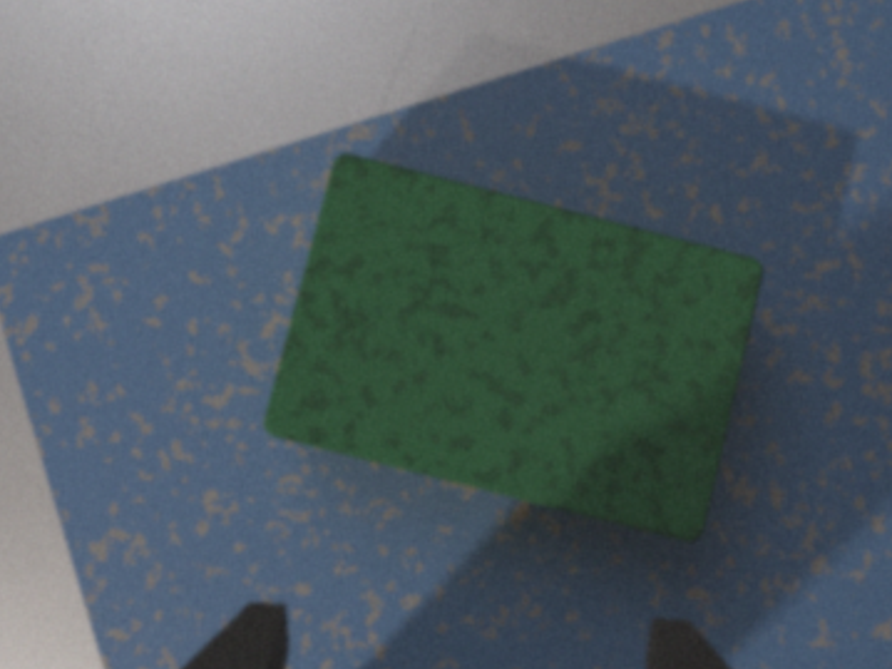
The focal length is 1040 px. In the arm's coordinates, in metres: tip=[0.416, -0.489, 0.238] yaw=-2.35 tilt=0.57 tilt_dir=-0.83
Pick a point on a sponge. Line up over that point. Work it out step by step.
Sponge: pixel (515, 346)
Spot straight below the gripper: (456, 492)
Error right in the image ≈ 0.012 m
Error up in the image ≈ 0.040 m
Image right, in the arm's axes = (cos(yaw), sin(yaw)) = (cos(-2.35), sin(-2.35)) = (-0.703, -0.711)
Image up, in the arm's axes = (-sin(yaw), cos(yaw)) = (0.711, -0.703)
Move = error right × image right + error up × image up = 0.012 × (-0.703, -0.711) + 0.040 × (0.711, -0.703) = (0.020, -0.037) m
Target = tip + move = (0.416, -0.489) + (0.020, -0.037) = (0.436, -0.526) m
Distance to move = √(0.020² + (-0.037)²) = 0.042 m
Lined up to begin with (within 0.02 m)? 0.042 ≥ 0.02, so no
